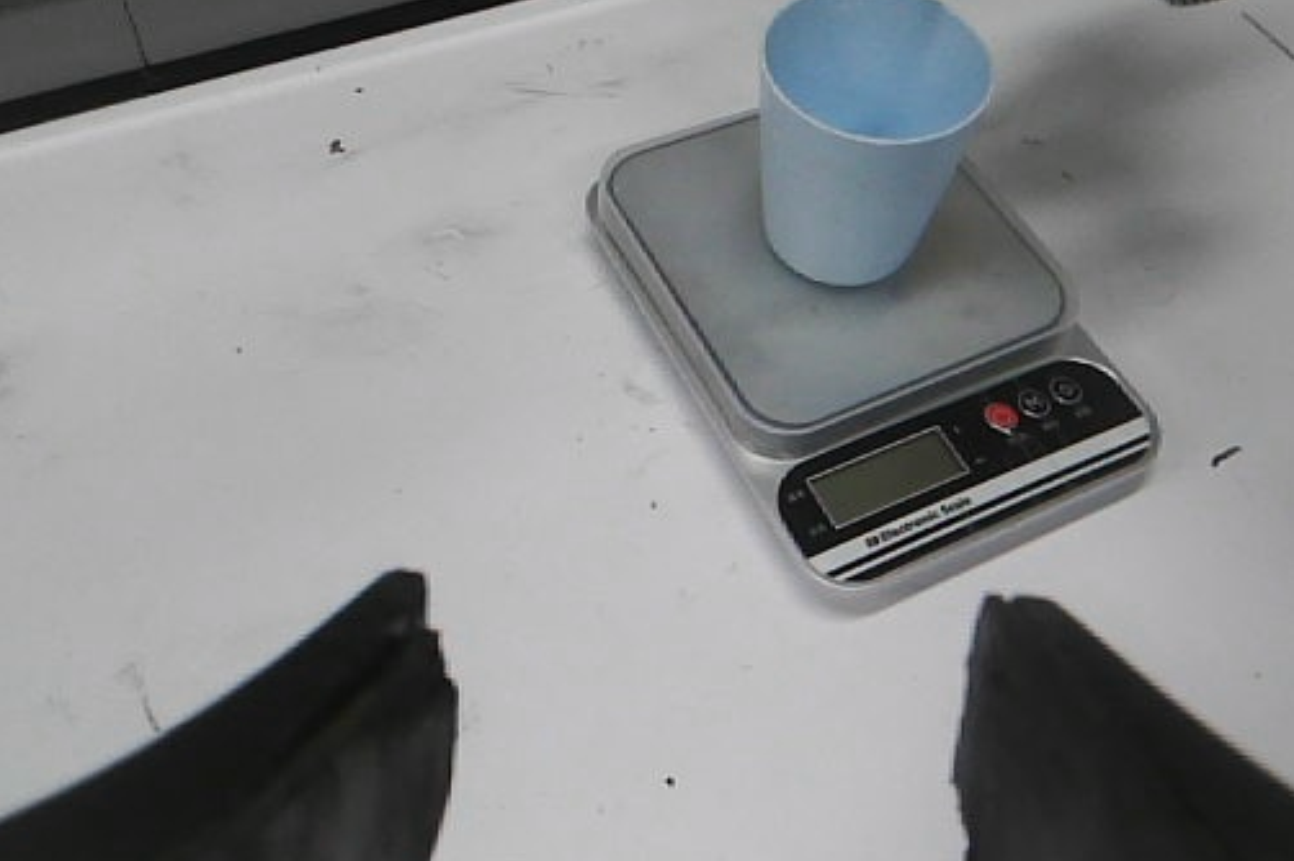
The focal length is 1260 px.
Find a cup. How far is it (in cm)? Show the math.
Pixel: (872, 70)
Edge pixels: (761, 135), (967, 135)
Apparent size = 967 - 761 = 206 px
True size ≈ 6.8 cm
Depth = focal length × true size / apparent size = 1260 × 6.8 / 206 = 41.6 cm
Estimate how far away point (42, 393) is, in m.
0.447
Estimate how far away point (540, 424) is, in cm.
45.6
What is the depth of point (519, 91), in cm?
56.0
